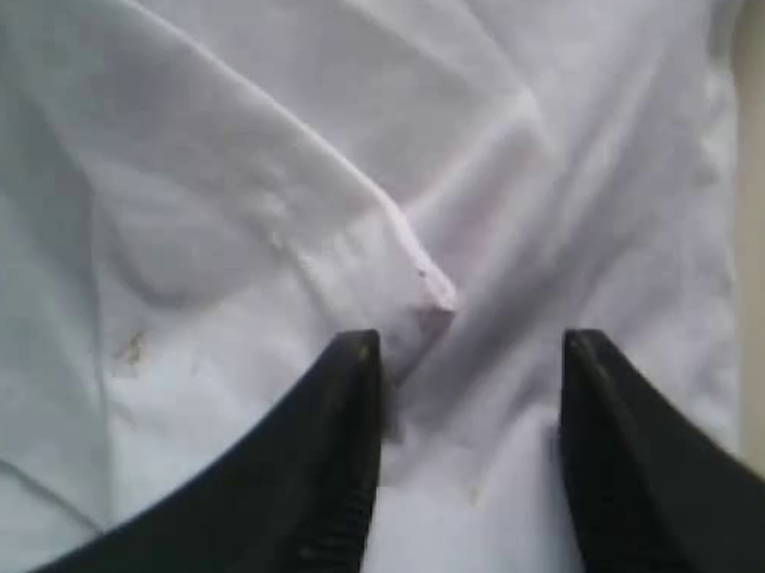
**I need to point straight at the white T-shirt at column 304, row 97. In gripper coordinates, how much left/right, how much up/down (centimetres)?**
left 3.0 / up 4.0

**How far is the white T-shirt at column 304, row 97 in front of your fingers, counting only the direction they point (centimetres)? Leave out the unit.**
2.9

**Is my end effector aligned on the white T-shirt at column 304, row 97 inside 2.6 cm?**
No

